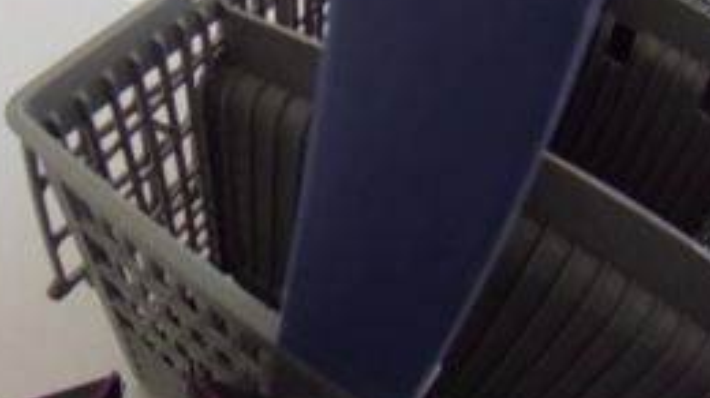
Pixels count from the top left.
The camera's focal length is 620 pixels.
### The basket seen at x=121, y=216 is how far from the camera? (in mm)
Approx. 110 mm

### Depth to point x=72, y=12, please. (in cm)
Approx. 31.3 cm

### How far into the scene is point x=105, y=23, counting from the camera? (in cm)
Approx. 30.7 cm

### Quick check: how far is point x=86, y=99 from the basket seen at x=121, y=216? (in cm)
Approx. 3.9 cm

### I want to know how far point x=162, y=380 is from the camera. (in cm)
Approx. 16.4 cm

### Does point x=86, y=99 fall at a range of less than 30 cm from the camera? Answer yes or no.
Yes

